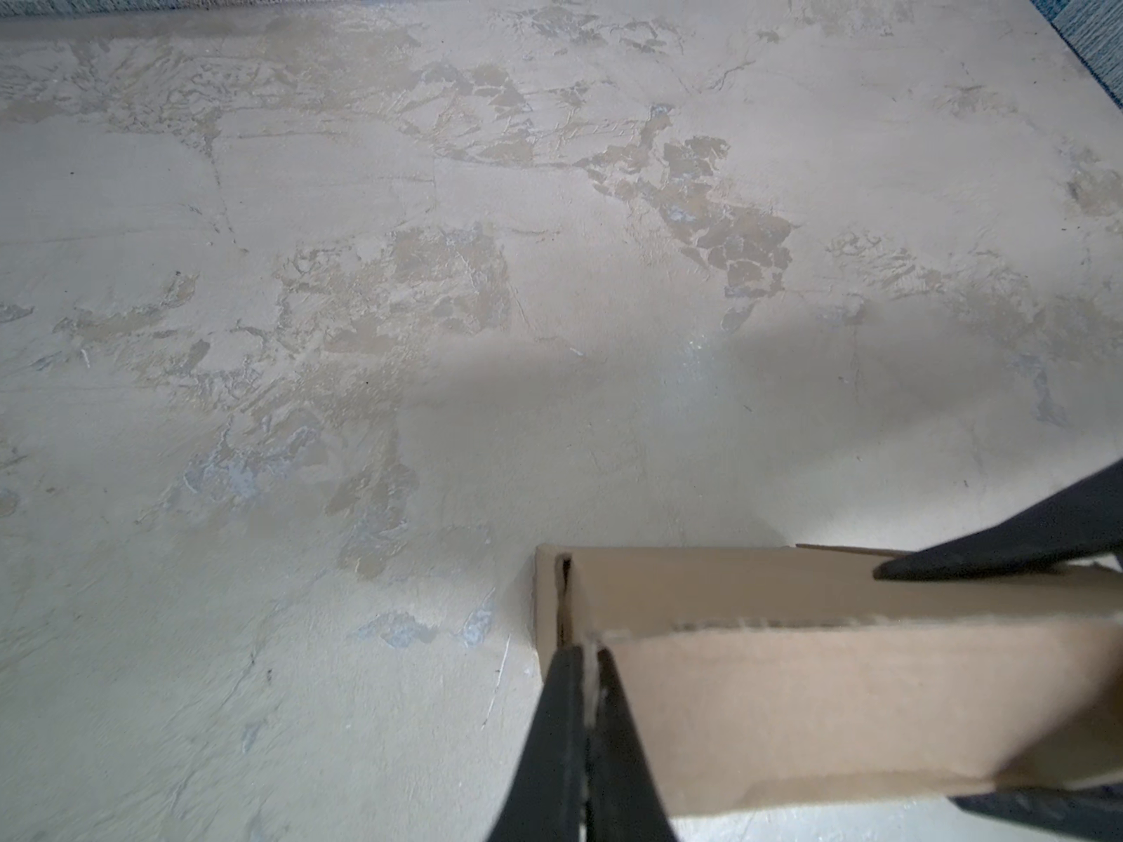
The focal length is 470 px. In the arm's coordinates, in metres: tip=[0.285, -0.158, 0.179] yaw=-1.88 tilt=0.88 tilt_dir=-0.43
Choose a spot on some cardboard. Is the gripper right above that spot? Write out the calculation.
Cardboard: at (811, 682)
Spot straight below the gripper: (530, 645)
Offset right in the image ~ 0.054 m
Offset up in the image ~ -0.002 m
Image right, in the arm's axes = (cos(yaw), sin(yaw)) = (cos(-1.88), sin(-1.88)) = (-0.304, -0.953)
Image up, in the arm's axes = (-sin(yaw), cos(yaw)) = (0.953, -0.304)
Move = offset right * image right + offset up * image up = 0.054 * (-0.304, -0.953) + (-0.002) * (0.953, -0.304) = (-0.018, -0.051) m
Goal = tip + move = (0.285, -0.158) + (-0.018, -0.051) = (0.267, -0.209) m
Distance to move = sqrt((-0.018)**2 + (-0.051)**2) = 0.054 m
Lined up (within 0.02 m)? 0.054 >= 0.02, so no
